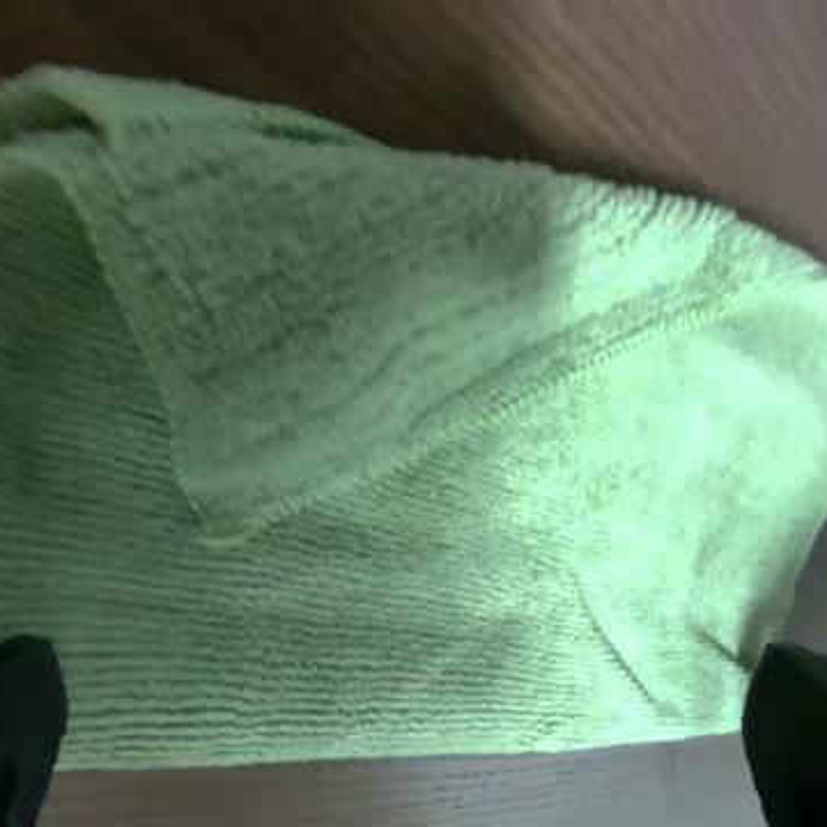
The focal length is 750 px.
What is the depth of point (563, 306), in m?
0.155
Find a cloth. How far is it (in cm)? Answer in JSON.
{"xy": [341, 423], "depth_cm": 12.0}
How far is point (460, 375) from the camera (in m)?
0.140
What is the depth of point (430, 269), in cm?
12.3
